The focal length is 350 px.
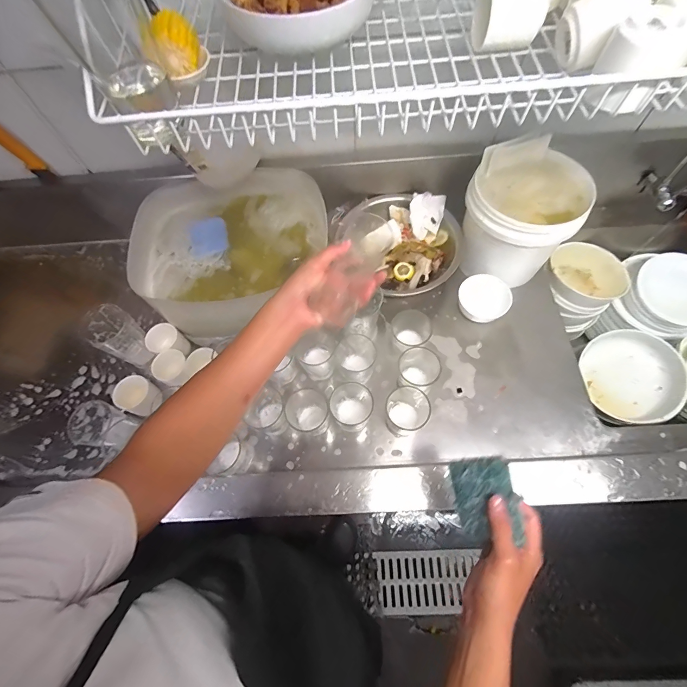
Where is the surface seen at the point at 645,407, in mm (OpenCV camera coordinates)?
(640, 136, 746)

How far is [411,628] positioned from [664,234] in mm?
1419

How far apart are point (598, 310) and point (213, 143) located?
95.4 cm

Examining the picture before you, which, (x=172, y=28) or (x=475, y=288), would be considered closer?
(x=172, y=28)

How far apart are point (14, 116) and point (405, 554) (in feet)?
5.841

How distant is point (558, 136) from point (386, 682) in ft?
5.407

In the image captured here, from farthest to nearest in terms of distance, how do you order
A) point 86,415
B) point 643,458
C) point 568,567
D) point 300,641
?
point 568,567, point 86,415, point 643,458, point 300,641

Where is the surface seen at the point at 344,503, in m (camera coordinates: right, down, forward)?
(0.002, 0.276, 0.608)

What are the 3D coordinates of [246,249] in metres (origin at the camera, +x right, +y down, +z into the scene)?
(-0.199, -0.191, 0.718)

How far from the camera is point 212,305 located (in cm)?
63.5

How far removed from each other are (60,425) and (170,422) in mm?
515

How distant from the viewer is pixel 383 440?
2.246 feet

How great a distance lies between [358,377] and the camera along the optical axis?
70.1 cm

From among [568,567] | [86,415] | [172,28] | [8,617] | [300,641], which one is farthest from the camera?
[568,567]

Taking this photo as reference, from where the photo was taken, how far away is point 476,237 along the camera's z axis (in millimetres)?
741

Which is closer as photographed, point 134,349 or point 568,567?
point 134,349

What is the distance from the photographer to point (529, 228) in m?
0.637

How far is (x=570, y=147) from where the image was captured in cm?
78.1

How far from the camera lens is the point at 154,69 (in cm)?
38.7

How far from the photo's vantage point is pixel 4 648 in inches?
6.94

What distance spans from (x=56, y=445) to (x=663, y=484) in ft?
3.665

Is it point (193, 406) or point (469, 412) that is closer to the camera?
point (193, 406)

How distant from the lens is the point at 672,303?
0.872m
